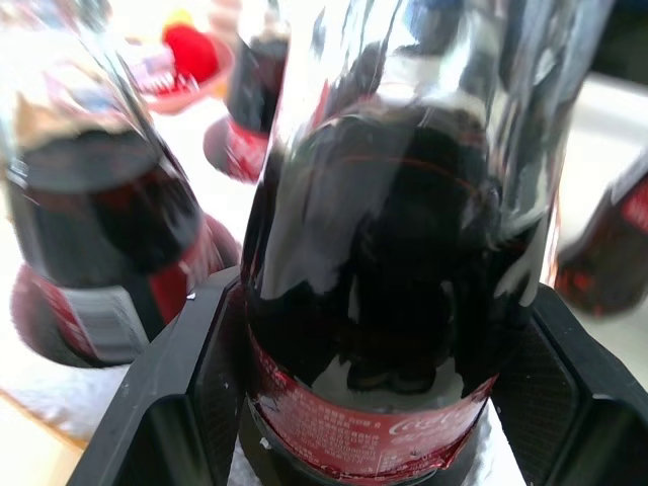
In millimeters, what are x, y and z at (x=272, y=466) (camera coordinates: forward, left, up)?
(81, 10, -46)

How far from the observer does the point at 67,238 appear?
0.331 ft

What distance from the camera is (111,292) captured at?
0.109 meters

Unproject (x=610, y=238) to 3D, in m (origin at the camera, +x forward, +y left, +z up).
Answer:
(0.229, -0.166, 0.003)

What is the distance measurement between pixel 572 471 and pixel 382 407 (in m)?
0.032

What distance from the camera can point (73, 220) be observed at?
0.325ft

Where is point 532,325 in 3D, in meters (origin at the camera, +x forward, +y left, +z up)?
(0.068, -0.036, -0.014)

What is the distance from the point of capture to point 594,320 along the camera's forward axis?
0.264m

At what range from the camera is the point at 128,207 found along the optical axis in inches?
4.08

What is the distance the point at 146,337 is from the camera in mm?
121

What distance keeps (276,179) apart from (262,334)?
26 mm

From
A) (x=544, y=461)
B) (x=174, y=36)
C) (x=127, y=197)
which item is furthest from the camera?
(x=174, y=36)

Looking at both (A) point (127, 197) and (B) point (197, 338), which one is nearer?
(B) point (197, 338)

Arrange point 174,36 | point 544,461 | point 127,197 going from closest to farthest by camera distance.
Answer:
1. point 544,461
2. point 127,197
3. point 174,36

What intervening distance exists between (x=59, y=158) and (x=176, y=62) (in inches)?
14.02

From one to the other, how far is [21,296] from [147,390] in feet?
0.265

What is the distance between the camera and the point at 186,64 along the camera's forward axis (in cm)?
40.6

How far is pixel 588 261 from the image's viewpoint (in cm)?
24.5

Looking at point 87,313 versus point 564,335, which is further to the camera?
point 87,313

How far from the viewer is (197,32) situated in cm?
42.3

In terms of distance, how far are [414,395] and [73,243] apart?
0.091 metres

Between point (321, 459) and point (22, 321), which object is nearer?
point (321, 459)
